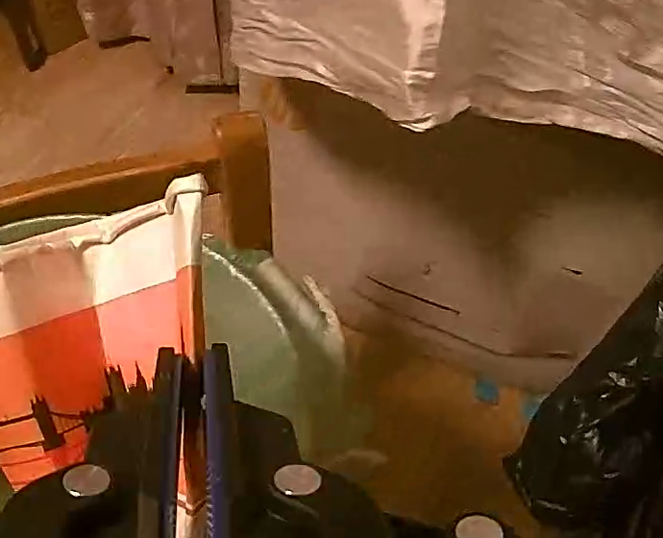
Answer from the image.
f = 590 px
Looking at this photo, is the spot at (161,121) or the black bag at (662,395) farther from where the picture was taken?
The farther one is the spot at (161,121).
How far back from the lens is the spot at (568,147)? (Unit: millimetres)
Somewhere near 504 millimetres.
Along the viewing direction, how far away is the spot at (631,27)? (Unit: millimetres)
Around 337 millimetres.
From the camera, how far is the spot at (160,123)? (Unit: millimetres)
Maybe 1136 millimetres.
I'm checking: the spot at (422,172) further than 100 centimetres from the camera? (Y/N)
N
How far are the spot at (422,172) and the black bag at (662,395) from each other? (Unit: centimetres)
33.9 centimetres
